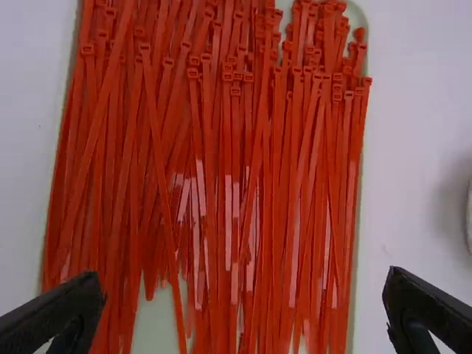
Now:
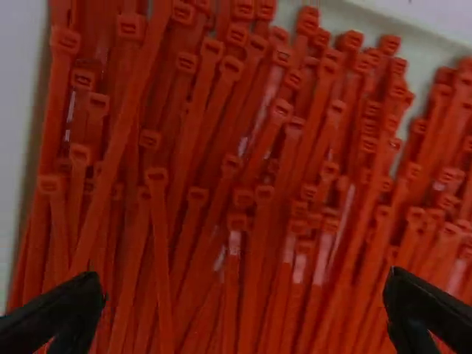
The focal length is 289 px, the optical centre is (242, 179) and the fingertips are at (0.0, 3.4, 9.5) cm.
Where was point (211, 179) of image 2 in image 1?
[175, 54]
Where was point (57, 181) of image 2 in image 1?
[91, 45]
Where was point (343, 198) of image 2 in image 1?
[253, 65]
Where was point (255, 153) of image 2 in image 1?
[197, 38]
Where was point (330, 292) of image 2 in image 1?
[256, 131]
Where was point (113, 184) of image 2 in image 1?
[121, 52]
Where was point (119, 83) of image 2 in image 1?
[121, 0]
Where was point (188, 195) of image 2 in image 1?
[163, 62]
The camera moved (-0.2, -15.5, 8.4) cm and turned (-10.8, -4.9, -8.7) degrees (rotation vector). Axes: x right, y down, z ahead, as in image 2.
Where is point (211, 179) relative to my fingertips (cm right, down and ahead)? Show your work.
In image 1: (175, 54)
Lens distortion: small
With the camera's turn undone = (175, 54) rotated by (10.8, 4.9, 8.7) degrees = (220, -23)
Parallax in y = -23 - 179 = -202 px
Pixels from centre = -23 - 179 = -202 px
Depth = (focal length × move down - pixels from centre × move ahead) / parallax = (289 × (-15.5) - (-202) × 8.4) / (-202) = (-4479.5 - (-1696.8)) / (-202) = -2782.7 / (-202) = 13.8 cm
Right of the camera = (x - centre x) × depth / focal length = (211 - 242) × 13.8 / 289 = -1.5 cm
Down from the camera = (y - centre y) × depth / focal length = (179 - 179) × 13.8 / 289 = 0.0 cm
Offset = (right, down, depth) - fingertips = (-1.5, 0.0, 13.8) - (0.0, 3.4, 9.5) = (-1.5, -3.4, 4.3) cm
Is that point where the fingertips would close? no
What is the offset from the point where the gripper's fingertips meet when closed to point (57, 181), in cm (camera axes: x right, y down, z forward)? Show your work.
In image 1: (91, 45)
Lens distortion: small
With the camera's turn undone = (91, 45) rotated by (10.8, 4.9, 8.7) degrees = (133, -43)
Parallax in y = -43 - 181 = -224 px
Pixels from centre = -43 - 179 = -222 px
Depth = (focal length × move down - pixels from centre × move ahead) / parallax = (289 × (-15.5) - (-222) × 8.4) / (-224) = (-4479.5 - (-1864.8)) / (-224) = -2614.7 / (-224) = 11.7 cm
Right of the camera = (x - centre x) × depth / focal length = (57 - 242) × 11.7 / 289 = -7.5 cm
Down from the camera = (y - centre y) × depth / focal length = (181 - 179) × 11.7 / 289 = 0.1 cm
Offset = (right, down, depth) - fingertips = (-7.5, 0.1, 11.7) - (0.0, 3.4, 9.5) = (-7.5, -3.3, 2.2) cm
Is that point where the fingertips would close? no
